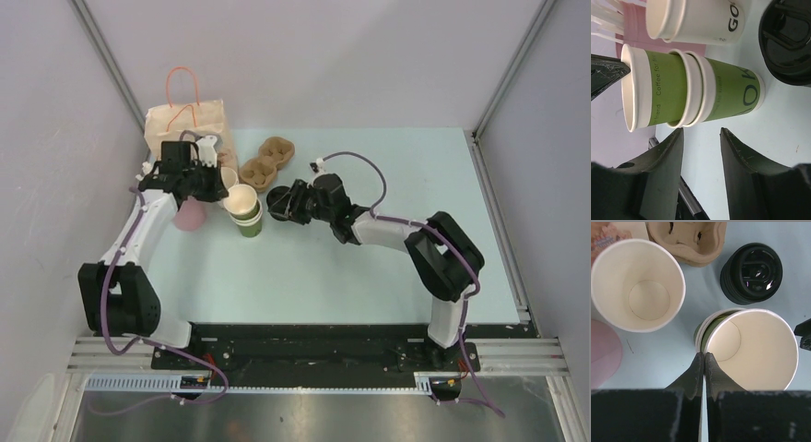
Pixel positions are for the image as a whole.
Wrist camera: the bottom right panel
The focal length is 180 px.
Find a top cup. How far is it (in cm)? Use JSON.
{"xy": [756, 346], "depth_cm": 20.4}
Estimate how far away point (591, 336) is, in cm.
19.9
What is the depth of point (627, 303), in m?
0.257
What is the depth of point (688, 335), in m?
0.313
